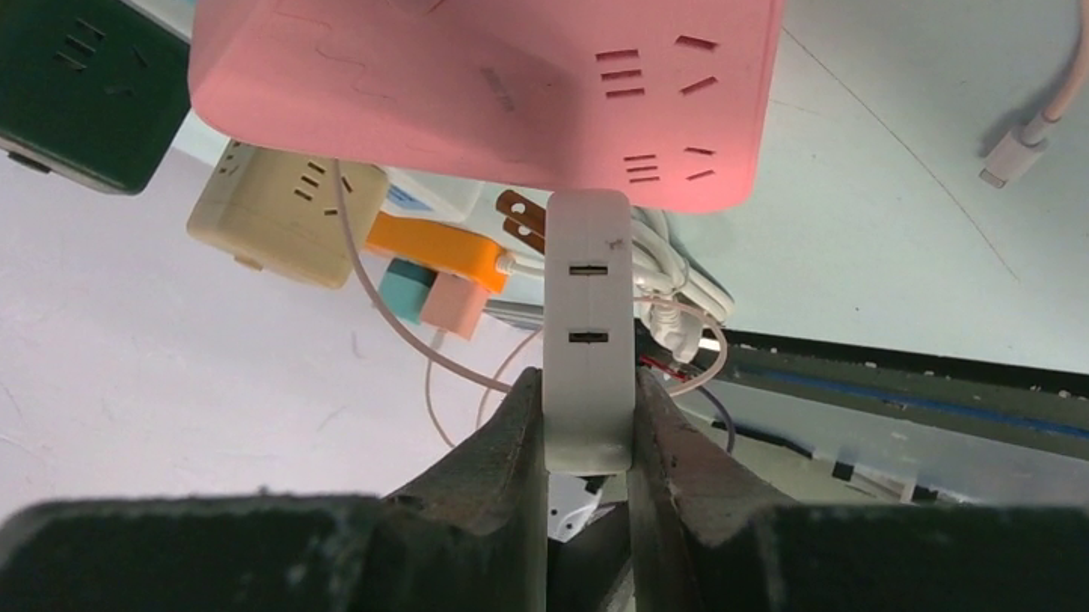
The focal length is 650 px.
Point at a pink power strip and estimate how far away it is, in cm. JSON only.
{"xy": [537, 62], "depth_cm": 11.3}
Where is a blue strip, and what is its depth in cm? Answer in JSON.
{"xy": [1033, 424], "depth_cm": 36.4}
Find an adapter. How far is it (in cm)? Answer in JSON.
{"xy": [67, 77], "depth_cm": 20.7}
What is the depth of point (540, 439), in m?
0.097
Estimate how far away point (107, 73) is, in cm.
21.4
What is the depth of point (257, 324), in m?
0.765
